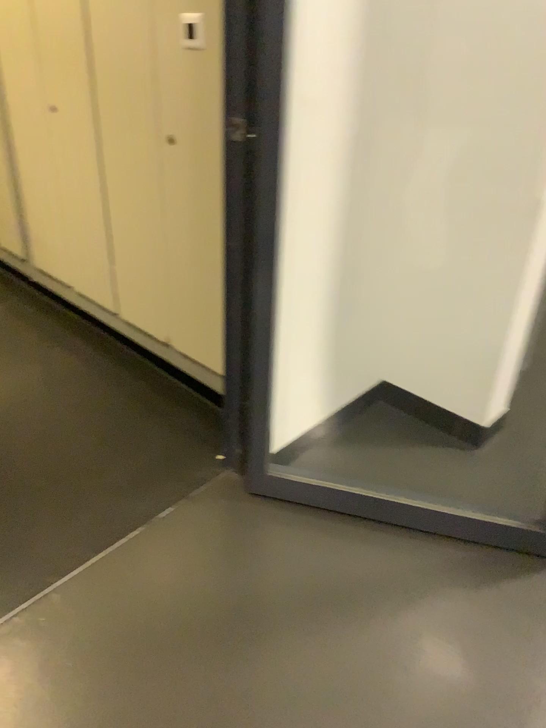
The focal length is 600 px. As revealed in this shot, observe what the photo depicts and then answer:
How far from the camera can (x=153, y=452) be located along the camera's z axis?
6.95 ft

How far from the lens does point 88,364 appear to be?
8.52 ft

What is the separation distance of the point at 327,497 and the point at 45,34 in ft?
6.31

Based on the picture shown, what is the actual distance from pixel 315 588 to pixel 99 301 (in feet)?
5.10

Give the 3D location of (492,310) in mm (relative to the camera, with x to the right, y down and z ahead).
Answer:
(723, -151, 1981)

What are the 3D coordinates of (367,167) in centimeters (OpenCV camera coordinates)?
(30, -60, 193)

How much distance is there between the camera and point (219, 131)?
155cm

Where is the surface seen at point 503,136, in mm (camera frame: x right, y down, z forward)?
(676, -641, 1762)

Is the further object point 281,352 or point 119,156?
point 119,156

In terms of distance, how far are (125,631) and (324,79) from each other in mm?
1510

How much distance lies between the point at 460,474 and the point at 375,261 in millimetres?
805

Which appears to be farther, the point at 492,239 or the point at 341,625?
the point at 492,239

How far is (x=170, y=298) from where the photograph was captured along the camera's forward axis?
2207mm

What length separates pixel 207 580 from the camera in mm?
1661

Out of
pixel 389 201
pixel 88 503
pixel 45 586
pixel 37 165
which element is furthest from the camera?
pixel 37 165

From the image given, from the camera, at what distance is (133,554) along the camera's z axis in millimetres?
1721

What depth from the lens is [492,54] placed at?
5.60ft

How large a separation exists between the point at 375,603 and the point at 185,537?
57 centimetres

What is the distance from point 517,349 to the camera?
8.22 feet

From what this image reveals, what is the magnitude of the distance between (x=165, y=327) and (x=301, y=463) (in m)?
0.75

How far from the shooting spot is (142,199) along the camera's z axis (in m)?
2.11

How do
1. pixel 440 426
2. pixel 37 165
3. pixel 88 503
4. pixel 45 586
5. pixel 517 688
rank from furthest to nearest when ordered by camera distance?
pixel 37 165, pixel 440 426, pixel 88 503, pixel 45 586, pixel 517 688

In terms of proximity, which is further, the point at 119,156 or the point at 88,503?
the point at 119,156
